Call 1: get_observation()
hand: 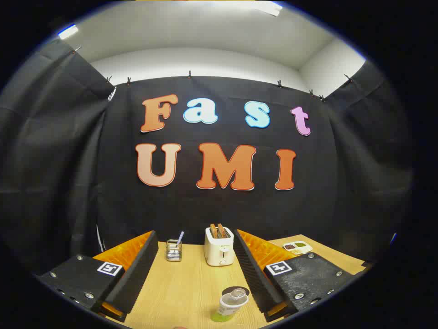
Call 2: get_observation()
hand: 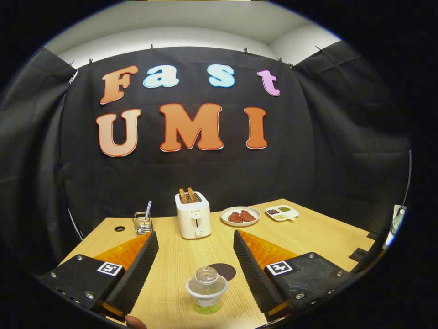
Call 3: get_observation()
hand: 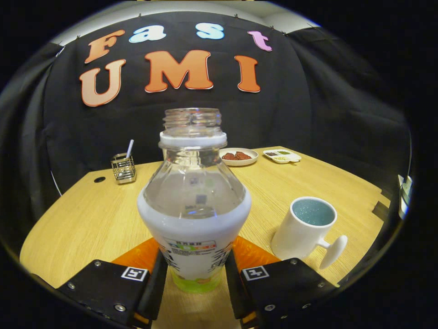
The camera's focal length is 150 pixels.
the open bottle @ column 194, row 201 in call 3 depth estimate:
7 centimeters
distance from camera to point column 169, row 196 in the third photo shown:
7 centimeters
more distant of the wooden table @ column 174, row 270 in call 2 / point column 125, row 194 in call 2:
Point column 125, row 194 in call 2
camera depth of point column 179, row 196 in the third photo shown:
7 centimeters
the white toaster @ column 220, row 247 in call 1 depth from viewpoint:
51 centimeters
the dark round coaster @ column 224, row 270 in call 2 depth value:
31 centimeters
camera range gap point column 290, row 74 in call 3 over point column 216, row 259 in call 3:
71 centimeters
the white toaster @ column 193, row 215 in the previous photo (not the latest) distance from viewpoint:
47 centimeters
